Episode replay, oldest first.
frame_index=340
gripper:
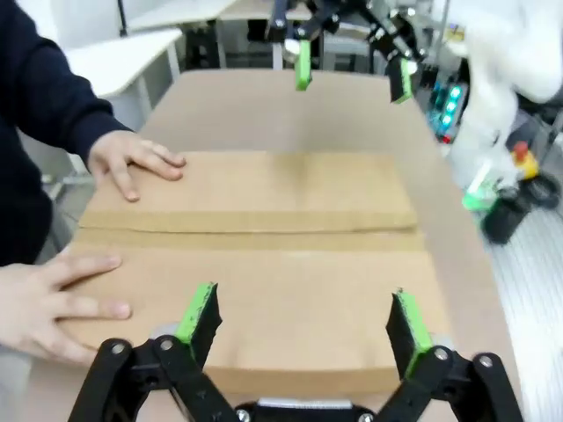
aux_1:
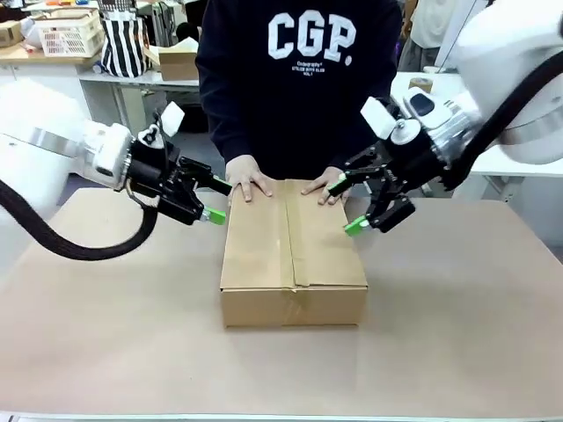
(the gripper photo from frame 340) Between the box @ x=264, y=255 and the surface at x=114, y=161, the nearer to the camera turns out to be the box @ x=264, y=255.
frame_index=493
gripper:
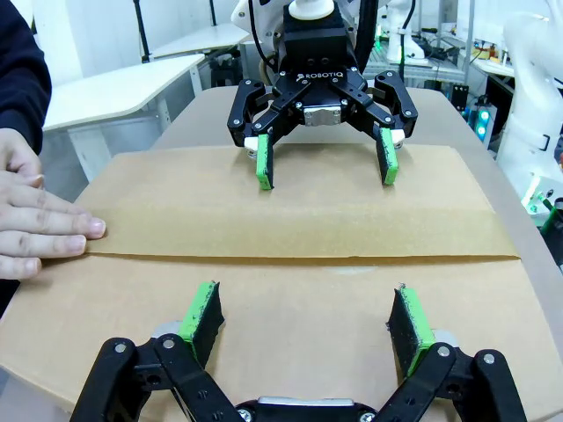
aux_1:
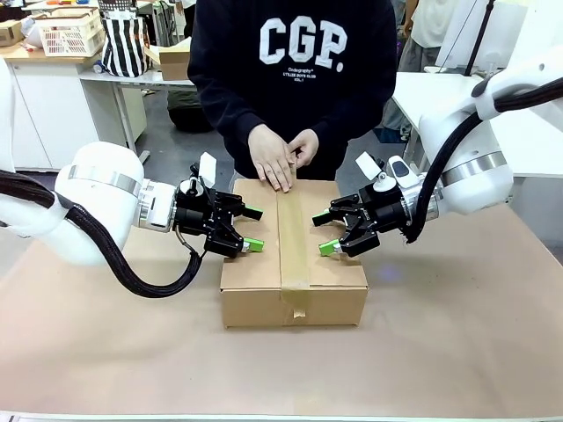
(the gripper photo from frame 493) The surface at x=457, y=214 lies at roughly 0.200 metres from the camera.
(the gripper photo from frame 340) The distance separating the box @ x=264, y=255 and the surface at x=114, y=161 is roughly 0.213 metres.
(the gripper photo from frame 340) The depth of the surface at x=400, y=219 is 0.291 metres.
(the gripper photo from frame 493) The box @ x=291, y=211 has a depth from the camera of 0.218 metres.
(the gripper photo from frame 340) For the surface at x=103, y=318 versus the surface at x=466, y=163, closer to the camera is the surface at x=103, y=318.
